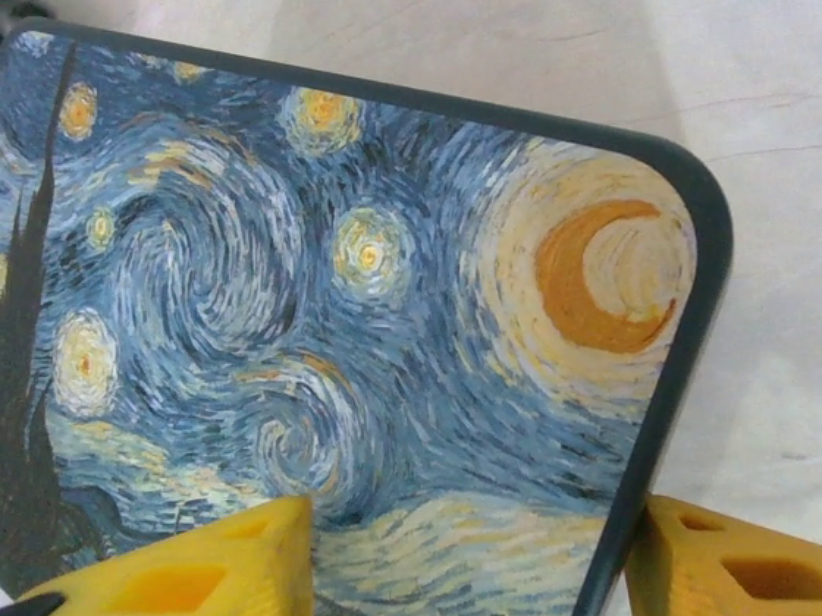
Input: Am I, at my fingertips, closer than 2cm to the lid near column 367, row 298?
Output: no
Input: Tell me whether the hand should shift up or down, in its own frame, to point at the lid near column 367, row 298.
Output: up
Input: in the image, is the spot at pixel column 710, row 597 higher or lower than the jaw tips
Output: lower
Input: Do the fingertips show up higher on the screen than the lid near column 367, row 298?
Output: no
